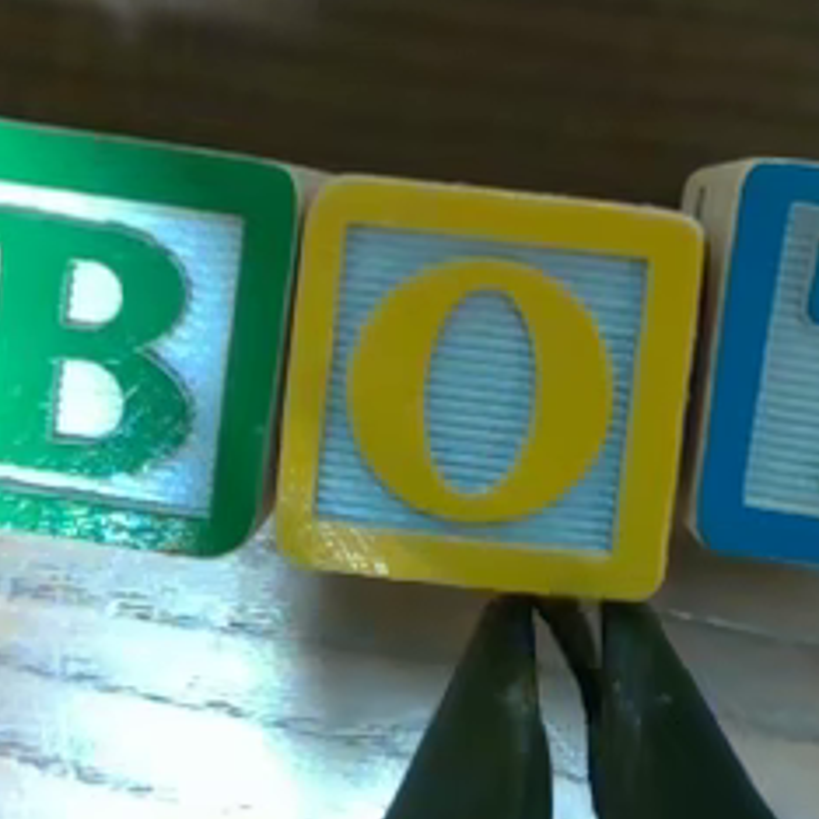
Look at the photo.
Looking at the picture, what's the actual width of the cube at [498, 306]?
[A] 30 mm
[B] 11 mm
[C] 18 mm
A
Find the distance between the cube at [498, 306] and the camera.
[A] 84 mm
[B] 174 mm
A
